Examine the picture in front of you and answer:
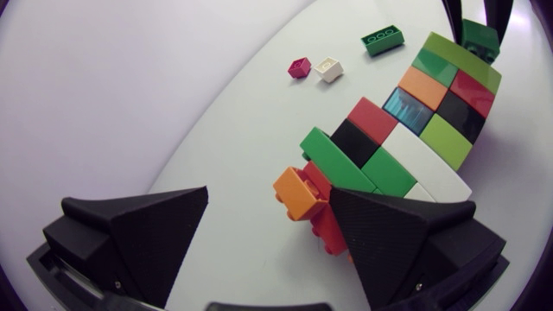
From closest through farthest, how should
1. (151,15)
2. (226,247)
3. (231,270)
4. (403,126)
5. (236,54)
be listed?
(403,126) → (231,270) → (226,247) → (151,15) → (236,54)

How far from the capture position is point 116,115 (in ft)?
1.554

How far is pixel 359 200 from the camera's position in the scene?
7.5 cm

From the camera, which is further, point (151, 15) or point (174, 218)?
point (151, 15)

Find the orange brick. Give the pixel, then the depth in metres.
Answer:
(297, 192), 0.116 metres

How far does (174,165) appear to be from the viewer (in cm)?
52.1

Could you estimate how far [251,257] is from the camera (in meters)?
0.182

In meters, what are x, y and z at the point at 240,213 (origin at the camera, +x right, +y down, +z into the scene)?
(-0.033, 0.092, 0.233)

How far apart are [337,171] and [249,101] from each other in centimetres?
33.2

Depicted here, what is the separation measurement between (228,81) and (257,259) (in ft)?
1.948

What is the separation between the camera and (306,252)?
15.0 centimetres

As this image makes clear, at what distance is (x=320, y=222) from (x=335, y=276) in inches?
2.26

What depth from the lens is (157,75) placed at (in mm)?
520

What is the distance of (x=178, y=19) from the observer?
0.499m

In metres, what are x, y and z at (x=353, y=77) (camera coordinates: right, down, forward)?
(0.120, -0.088, 0.245)

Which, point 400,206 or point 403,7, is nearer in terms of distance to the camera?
point 400,206

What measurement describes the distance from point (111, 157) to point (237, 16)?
648 millimetres

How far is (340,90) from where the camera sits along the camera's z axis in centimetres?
24.7
